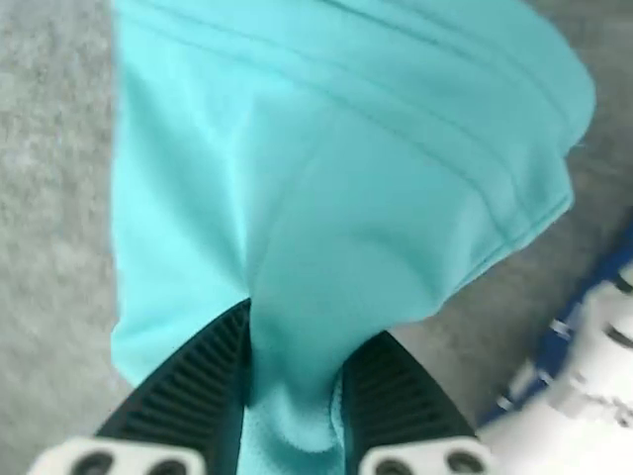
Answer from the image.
Which is farther out, pixel (458, 448) or pixel (27, 148)?
Answer:
pixel (27, 148)
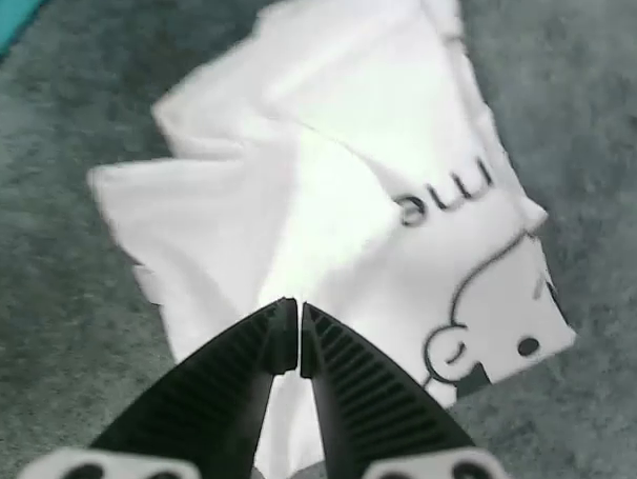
Which is farther out, pixel (44, 418) or pixel (83, 184)?
Answer:
pixel (44, 418)
